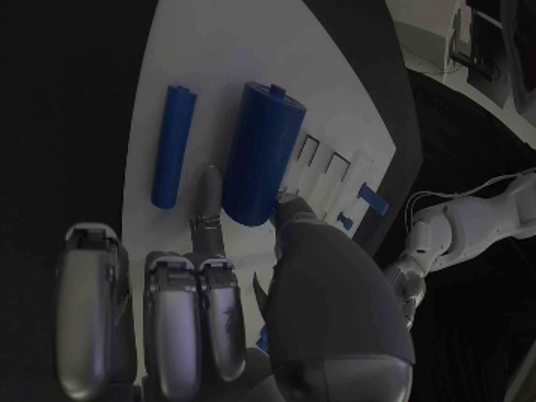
**How wide should I open the fingers to get around the thick blue cylinder?**
3.3 cm

